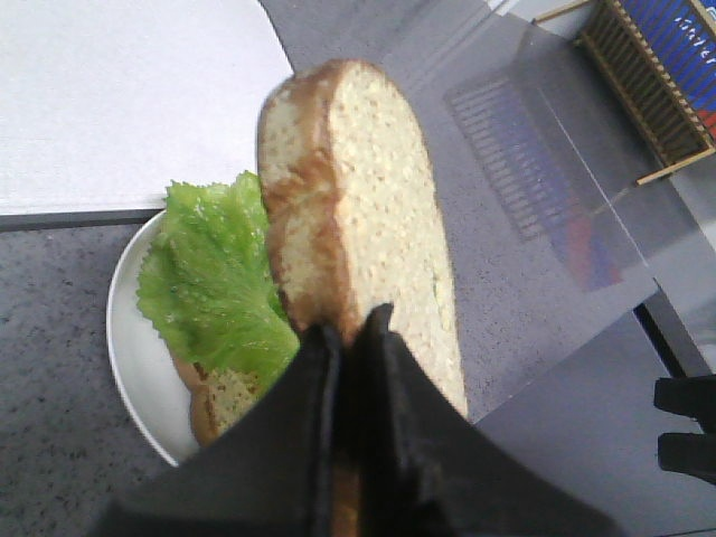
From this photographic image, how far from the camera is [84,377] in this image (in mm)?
264

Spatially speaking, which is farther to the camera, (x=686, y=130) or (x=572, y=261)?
(x=686, y=130)

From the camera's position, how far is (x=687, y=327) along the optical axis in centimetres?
92.1

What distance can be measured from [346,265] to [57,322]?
0.700 ft

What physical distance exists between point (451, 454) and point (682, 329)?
1.00 m

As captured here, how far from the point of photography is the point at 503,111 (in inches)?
33.14

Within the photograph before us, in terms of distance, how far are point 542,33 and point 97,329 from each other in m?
1.27

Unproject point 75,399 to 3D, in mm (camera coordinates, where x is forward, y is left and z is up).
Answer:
(257, 132, -73)

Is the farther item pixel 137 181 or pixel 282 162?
pixel 137 181

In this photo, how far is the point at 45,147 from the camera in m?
0.30

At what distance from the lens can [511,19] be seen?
3.794 feet

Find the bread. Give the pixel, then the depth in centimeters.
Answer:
[358, 224], 12.1 centimeters

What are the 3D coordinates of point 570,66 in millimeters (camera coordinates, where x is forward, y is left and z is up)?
(1300, -496, 416)

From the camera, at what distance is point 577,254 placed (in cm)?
75.8

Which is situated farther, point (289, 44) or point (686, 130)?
point (686, 130)

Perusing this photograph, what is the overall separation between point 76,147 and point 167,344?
0.13 meters

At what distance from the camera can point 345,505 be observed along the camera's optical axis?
0.364 feet

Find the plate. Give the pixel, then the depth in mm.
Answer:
(135, 358), 277 mm

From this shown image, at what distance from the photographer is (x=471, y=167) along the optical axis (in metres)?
0.67
